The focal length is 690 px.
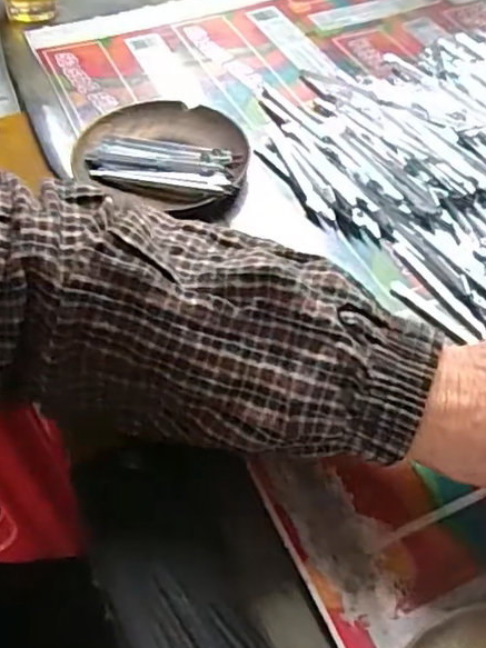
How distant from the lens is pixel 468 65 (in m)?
0.507

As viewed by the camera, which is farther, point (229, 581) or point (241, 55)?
point (241, 55)

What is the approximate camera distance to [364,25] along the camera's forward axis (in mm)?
592

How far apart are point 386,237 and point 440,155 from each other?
0.223 ft

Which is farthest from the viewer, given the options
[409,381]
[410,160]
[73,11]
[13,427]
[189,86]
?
[13,427]

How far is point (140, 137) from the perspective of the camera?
0.476 m

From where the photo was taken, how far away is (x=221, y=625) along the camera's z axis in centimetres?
28.0

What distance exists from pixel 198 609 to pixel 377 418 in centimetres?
10.5

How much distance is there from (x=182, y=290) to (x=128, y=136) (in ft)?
0.770

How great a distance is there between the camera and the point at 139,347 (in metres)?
0.276

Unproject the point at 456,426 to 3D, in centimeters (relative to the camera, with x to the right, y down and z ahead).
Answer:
(8.3, 3.9, 27.4)

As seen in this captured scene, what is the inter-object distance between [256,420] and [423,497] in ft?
0.317

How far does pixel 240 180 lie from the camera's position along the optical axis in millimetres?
442

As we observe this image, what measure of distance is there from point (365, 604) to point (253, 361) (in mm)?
110

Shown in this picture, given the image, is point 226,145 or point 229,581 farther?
point 226,145

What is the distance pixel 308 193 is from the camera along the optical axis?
44.6cm

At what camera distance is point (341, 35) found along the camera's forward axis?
1.888 feet

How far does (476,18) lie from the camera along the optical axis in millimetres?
600

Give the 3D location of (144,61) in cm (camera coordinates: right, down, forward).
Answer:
(-8.2, -21.7, 55.9)

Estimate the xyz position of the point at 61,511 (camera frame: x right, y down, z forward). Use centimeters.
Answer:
(-19.7, 20.3, 76.0)

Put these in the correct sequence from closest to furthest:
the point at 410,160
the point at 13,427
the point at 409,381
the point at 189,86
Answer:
the point at 409,381 → the point at 410,160 → the point at 189,86 → the point at 13,427

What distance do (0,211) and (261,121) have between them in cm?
26.3

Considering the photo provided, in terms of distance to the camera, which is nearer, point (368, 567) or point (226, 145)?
point (368, 567)
